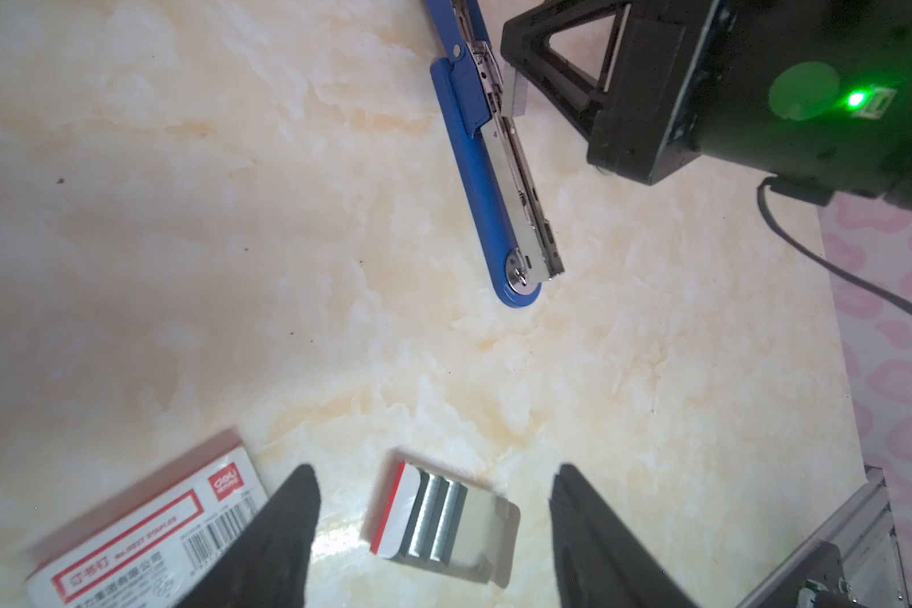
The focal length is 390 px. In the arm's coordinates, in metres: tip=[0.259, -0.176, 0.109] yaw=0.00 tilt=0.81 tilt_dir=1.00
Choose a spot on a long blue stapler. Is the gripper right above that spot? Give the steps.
Long blue stapler: at (514, 230)
Going straight down, the gripper lands at: (319, 420)
Error right in the image ≈ 0.107 m
Error up in the image ≈ 0.097 m
Image right, in the arm's axes = (cos(yaw), sin(yaw)) = (cos(0.00), sin(0.00)) = (1.000, 0.000)
Image up, in the arm's axes = (-sin(yaw), cos(yaw)) = (0.000, 1.000)
Move = error right × image right + error up × image up = 0.107 × (1.000, 0.000) + 0.097 × (0.000, 1.000) = (0.107, 0.097) m
New position = tip + move = (0.259, -0.176) + (0.107, 0.097) = (0.366, -0.079) m
Distance to move = √(0.107² + 0.097²) = 0.144 m
Lined up (within 0.02 m)? 0.144 ≥ 0.02, so no
